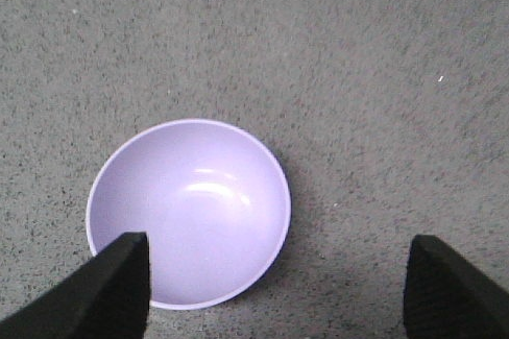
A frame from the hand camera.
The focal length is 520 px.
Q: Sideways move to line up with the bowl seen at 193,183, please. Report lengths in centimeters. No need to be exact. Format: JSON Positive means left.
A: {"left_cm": 7}
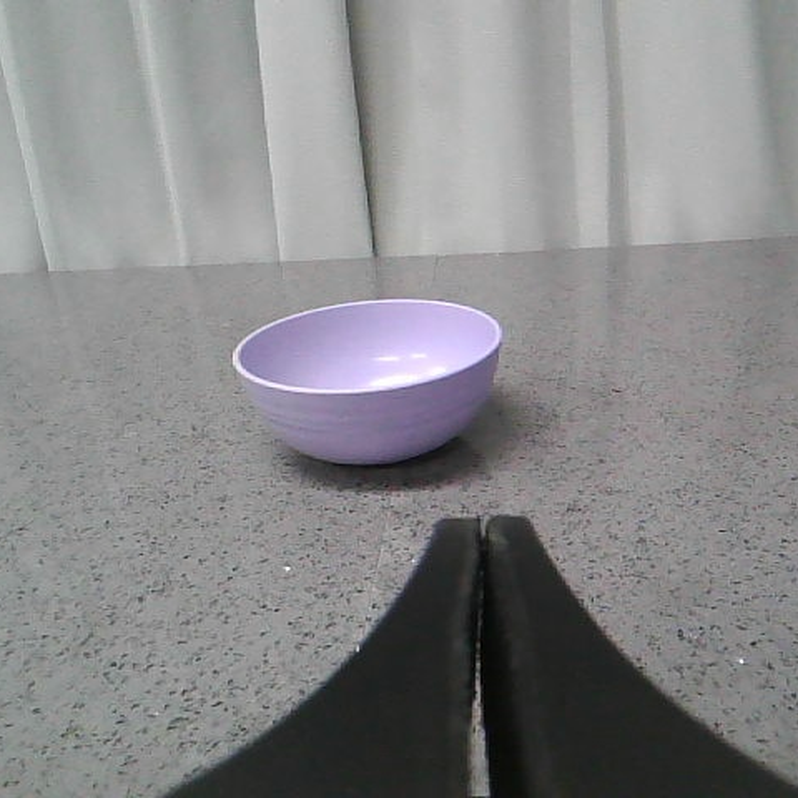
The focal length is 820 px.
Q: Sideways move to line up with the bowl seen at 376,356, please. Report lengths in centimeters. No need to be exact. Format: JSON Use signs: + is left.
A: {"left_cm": 6}
